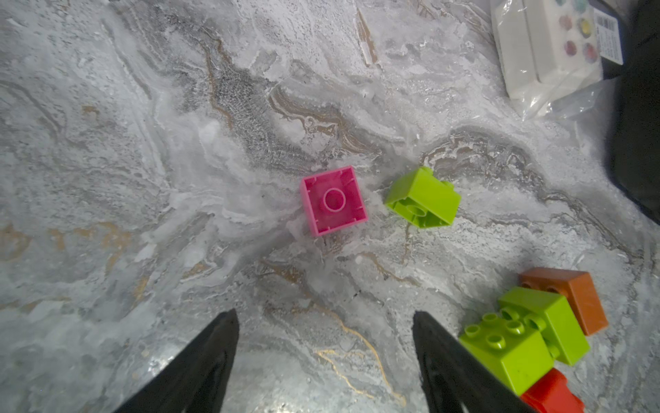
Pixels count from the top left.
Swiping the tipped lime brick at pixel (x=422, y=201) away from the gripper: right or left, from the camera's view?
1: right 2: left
1: right
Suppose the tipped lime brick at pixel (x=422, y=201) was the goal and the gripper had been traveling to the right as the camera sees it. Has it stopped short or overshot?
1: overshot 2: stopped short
2: stopped short
